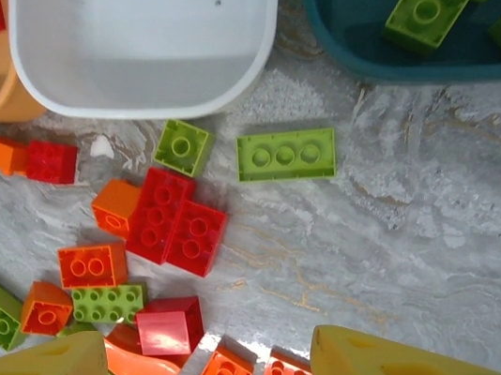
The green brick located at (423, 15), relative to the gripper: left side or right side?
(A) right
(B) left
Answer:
(A)
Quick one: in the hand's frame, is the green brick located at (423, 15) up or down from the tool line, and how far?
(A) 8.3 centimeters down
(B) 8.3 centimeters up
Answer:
(B)
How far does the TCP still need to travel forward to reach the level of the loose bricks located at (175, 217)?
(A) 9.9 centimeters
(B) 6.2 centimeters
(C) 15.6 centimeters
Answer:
(C)
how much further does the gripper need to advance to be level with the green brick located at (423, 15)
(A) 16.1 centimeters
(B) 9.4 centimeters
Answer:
(A)
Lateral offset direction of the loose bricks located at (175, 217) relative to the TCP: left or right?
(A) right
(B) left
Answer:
(B)
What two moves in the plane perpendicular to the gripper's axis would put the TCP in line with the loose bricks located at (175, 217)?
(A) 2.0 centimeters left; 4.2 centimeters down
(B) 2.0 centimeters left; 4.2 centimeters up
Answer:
(A)
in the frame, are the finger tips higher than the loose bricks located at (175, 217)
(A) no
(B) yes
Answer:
(A)
